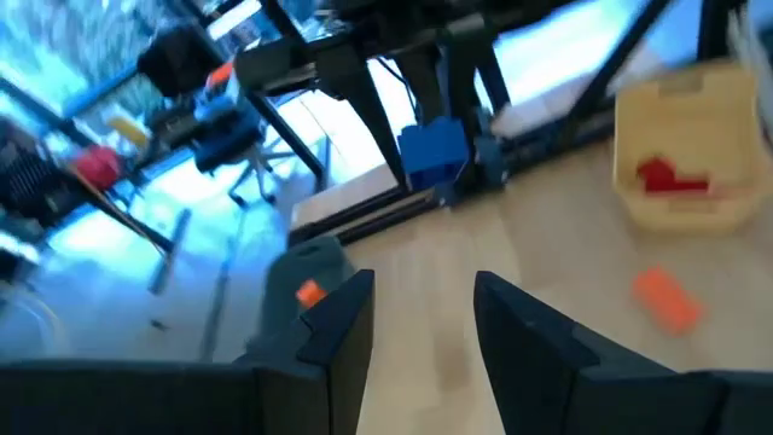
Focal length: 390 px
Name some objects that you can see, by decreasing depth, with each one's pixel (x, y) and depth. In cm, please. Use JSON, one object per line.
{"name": "red object", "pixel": [100, 166], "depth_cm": 213.1}
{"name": "orange block", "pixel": [222, 74], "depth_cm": 204.6}
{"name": "office chair", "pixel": [35, 197], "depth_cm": 203.7}
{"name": "office chair", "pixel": [209, 111], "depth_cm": 191.9}
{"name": "dark green container", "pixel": [323, 260], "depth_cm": 69.0}
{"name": "beige plastic bin", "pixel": [704, 117], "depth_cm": 51.4}
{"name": "red object", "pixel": [658, 174], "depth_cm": 49.7}
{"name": "orange block", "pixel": [660, 293], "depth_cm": 41.9}

